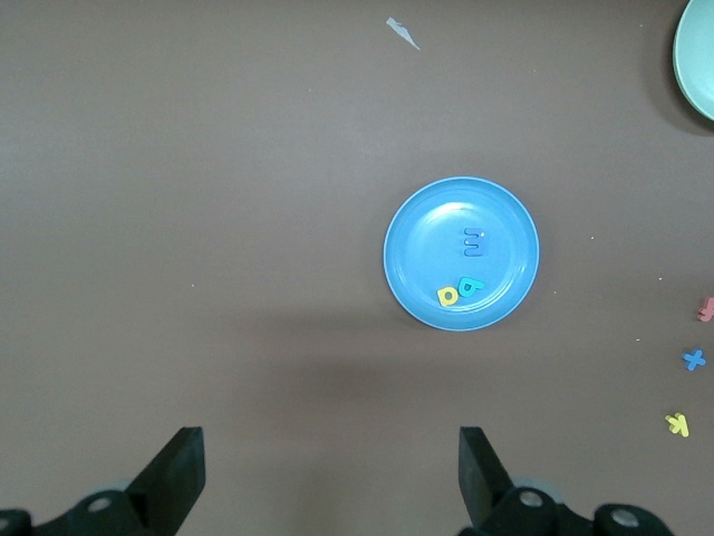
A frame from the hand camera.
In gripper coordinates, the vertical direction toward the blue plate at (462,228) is up.
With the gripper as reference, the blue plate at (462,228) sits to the right.
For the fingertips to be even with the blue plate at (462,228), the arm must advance 16.0 inches.
